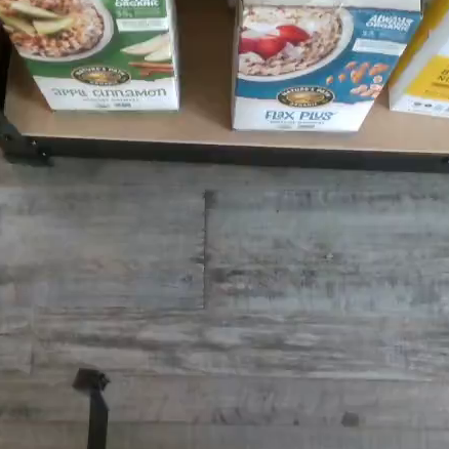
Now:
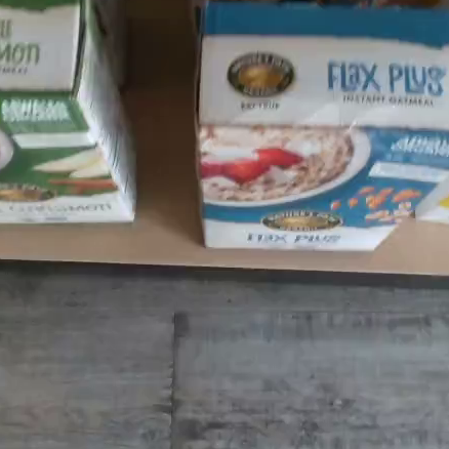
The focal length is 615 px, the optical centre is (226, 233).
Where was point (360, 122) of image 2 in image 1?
[346, 4]
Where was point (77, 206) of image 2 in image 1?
[141, 91]
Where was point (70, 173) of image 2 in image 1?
[145, 56]
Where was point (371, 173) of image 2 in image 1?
[354, 48]
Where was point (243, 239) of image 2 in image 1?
[262, 116]
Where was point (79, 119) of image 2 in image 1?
[163, 6]
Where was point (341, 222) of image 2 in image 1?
[334, 98]
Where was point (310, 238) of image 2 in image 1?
[311, 115]
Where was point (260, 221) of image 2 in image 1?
[276, 97]
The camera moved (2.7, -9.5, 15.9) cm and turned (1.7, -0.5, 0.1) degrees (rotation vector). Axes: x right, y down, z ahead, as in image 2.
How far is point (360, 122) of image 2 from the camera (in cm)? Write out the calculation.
Same point in image 1: (346, 4)
Lens distortion: small
Corrected for the turn = (346, 4) rotated by (-1.7, 0.5, -0.1) degrees = (350, 24)
Parallax in y = 24 − 122 = -98 px
Pixels from centre = 24 − 233 = -209 px
Depth = (focal length × move down − pixels from centre × move ahead) / parallax = (615 × (-9.5) − (-209) × 15.9) / (-98) = (-5842.5 − (-3323.1)) / (-98) = -2519.4 / (-98) = 25.7 cm
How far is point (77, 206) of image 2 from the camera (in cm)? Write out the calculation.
Same point in image 1: (141, 91)
Lens distortion: small
Corrected for the turn = (141, 91) rotated by (-1.7, 0.5, -0.1) degrees = (147, 110)
Parallax in y = 110 − 206 = -96 px
Pixels from centre = 110 − 233 = -123 px
Depth = (focal length × move down − pixels from centre × move ahead) / parallax = (615 × (-9.5) − (-123) × 15.9) / (-96) = (-5842.5 − (-1955.7)) / (-96) = -3886.8 / (-96) = 40.5 cm
